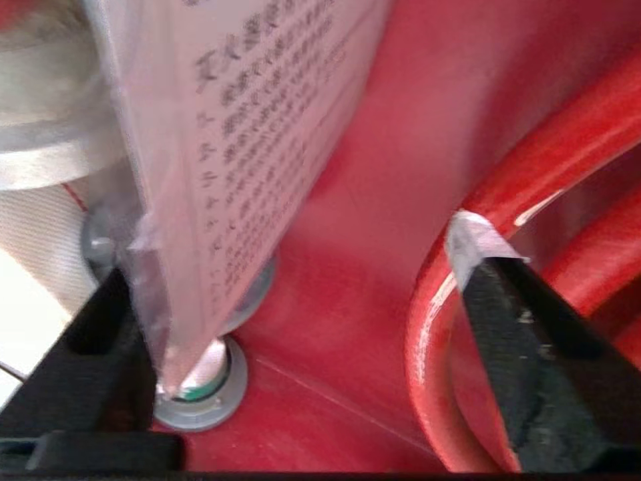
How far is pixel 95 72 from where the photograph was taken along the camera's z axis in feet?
0.44

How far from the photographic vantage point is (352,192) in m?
0.22

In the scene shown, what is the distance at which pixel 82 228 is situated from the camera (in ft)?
0.68

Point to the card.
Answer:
(240, 134)

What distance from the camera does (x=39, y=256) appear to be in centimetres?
19.8

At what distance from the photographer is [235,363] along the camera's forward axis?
412 millimetres

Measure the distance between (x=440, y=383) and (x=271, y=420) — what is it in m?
0.29

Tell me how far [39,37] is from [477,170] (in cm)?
16.3

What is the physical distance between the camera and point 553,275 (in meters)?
0.14

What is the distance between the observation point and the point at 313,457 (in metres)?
0.41

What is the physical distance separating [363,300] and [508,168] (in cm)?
17.3

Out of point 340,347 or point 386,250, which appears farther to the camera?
point 340,347

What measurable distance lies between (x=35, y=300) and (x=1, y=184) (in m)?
0.10

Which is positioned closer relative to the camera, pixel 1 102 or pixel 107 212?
pixel 1 102

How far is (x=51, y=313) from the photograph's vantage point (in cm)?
22.0

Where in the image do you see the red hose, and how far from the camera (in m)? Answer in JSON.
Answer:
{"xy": [555, 166], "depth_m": 0.120}

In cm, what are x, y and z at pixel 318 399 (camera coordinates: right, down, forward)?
(-0.2, 16.1, 44.0)

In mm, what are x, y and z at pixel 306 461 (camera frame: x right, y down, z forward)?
(-13, 207, 405)

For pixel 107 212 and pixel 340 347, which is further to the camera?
pixel 340 347
